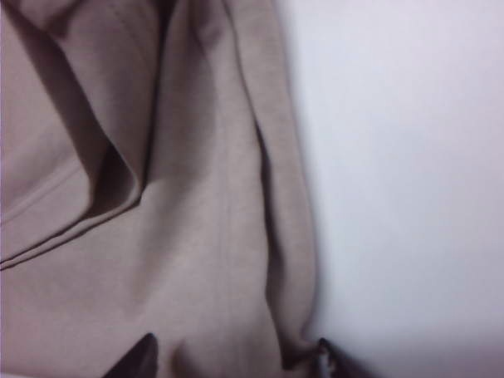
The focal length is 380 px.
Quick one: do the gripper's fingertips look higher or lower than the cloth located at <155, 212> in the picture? The gripper's fingertips are lower in the picture.
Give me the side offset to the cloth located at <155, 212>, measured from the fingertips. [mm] For the cloth located at <155, 212>: 34 mm to the left.
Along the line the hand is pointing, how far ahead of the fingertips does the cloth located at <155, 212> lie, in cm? Approximately 5.1 cm.
